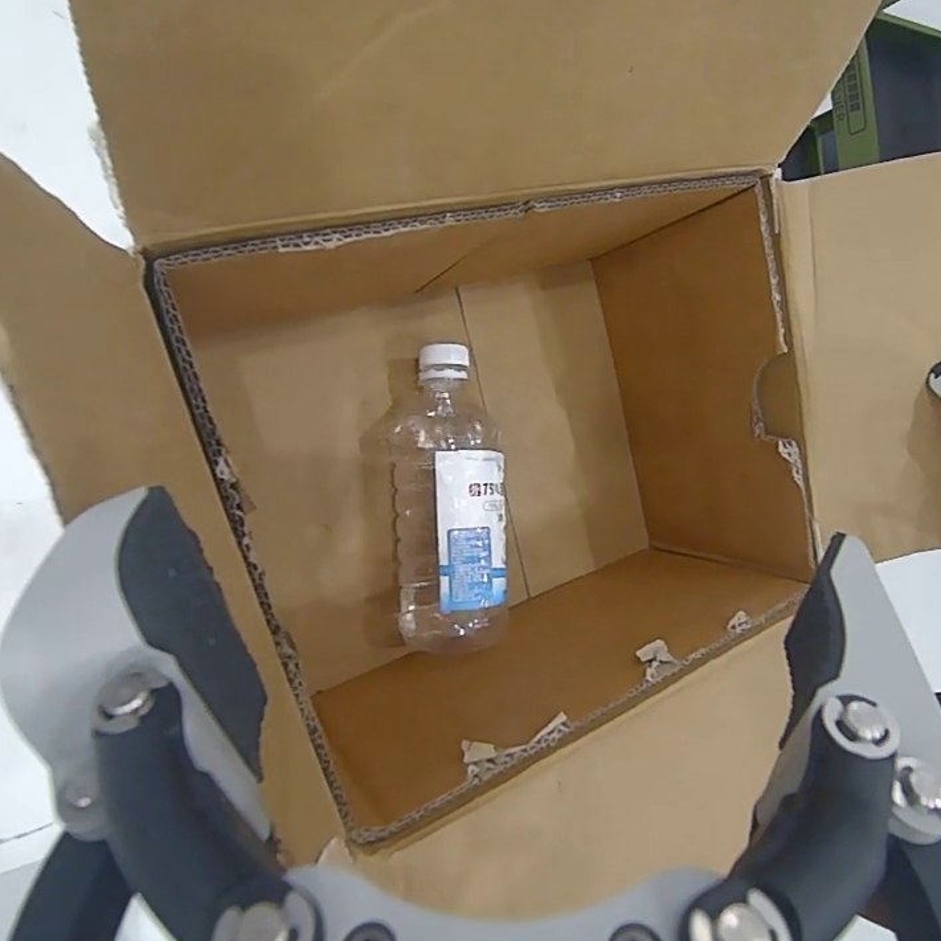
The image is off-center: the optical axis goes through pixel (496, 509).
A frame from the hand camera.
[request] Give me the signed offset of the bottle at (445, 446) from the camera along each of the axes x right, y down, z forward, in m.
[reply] [-0.036, -0.037, 0.375]
